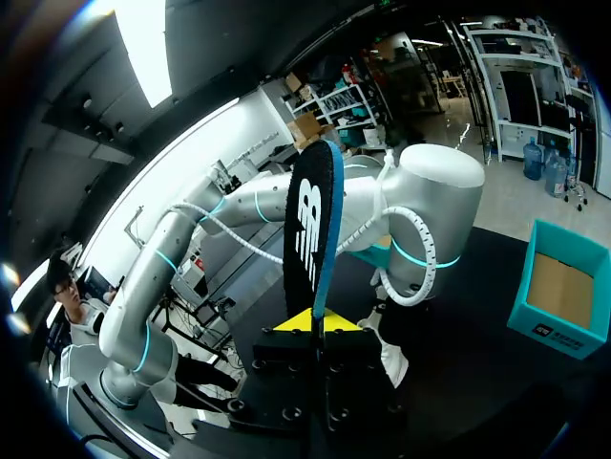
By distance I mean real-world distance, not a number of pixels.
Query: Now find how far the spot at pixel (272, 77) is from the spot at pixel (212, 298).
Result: The real-world distance between the spot at pixel (212, 298) and the spot at pixel (272, 77) is approximately 5.14 m.
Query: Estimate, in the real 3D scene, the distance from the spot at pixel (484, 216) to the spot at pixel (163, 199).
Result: Measured in 3D, the distance from the spot at pixel (484, 216) to the spot at pixel (163, 199) is 5.41 m.
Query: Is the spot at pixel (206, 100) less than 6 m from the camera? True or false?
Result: True
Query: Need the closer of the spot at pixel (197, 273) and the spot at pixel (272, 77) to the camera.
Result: Comparing how far the spot at pixel (197, 273) and the spot at pixel (272, 77) are from the camera, the nearer is the spot at pixel (197, 273).
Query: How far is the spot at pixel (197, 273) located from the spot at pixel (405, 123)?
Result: The direct distance between the spot at pixel (197, 273) and the spot at pixel (405, 123) works out to 4.10 m.
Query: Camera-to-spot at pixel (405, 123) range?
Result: Along the camera's viewing axis, the spot at pixel (405, 123) is 2.98 m out.
